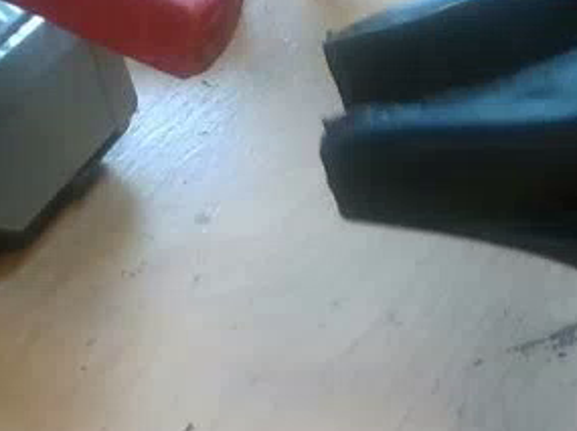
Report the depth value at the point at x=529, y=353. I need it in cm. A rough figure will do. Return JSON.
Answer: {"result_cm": 37}
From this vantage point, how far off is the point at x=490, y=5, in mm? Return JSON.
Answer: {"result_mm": 237}
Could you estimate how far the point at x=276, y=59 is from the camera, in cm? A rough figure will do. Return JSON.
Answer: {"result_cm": 47}
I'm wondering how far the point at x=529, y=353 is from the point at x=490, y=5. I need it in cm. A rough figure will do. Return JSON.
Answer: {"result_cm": 16}
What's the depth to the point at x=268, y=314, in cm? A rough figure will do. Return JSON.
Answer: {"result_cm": 37}
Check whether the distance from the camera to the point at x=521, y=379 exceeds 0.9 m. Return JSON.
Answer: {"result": false}
